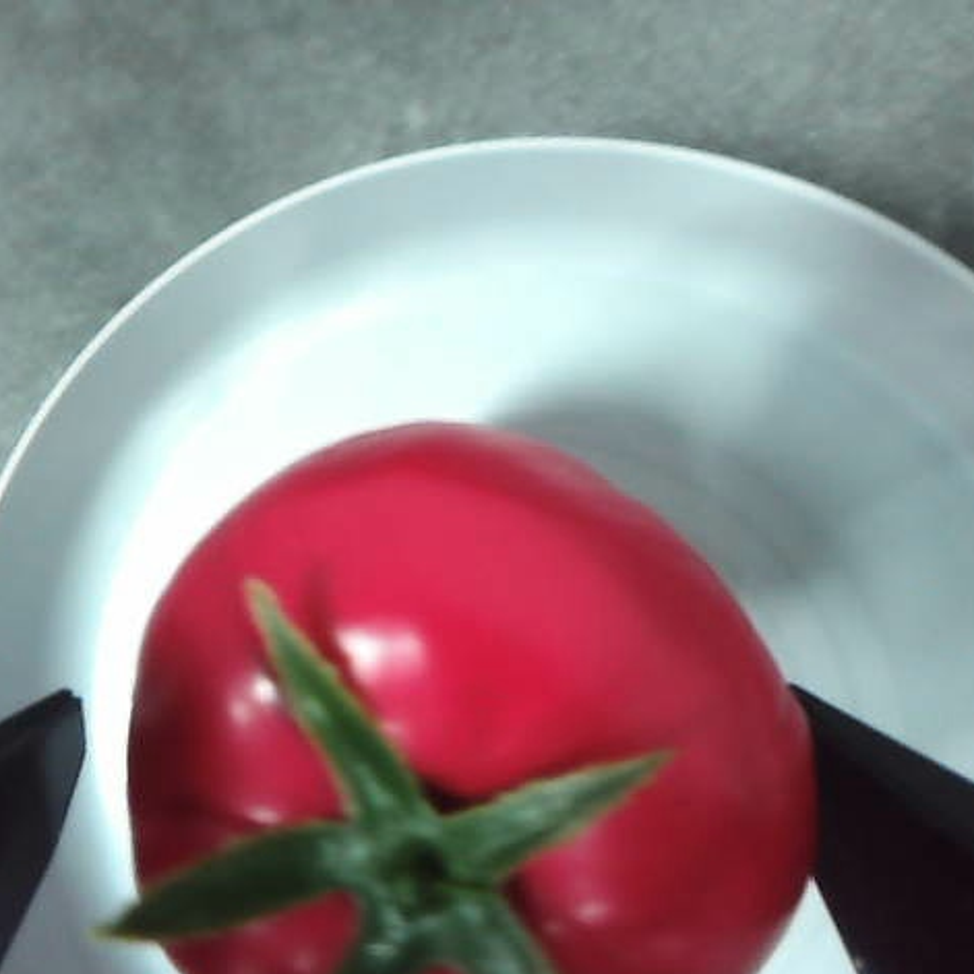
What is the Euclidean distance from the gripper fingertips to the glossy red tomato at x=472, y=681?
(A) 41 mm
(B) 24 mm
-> (A) 41 mm
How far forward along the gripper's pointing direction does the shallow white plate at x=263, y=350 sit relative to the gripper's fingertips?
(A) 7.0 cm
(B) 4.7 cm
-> (B) 4.7 cm
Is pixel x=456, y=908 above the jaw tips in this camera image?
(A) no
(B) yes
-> (A) no
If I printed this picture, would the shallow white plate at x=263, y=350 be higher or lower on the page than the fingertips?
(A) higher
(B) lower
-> (A) higher
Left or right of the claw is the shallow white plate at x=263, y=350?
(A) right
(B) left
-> (B) left
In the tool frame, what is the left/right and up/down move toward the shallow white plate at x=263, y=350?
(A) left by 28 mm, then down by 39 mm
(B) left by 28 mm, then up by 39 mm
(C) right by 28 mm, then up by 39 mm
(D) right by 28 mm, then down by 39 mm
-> (B) left by 28 mm, then up by 39 mm
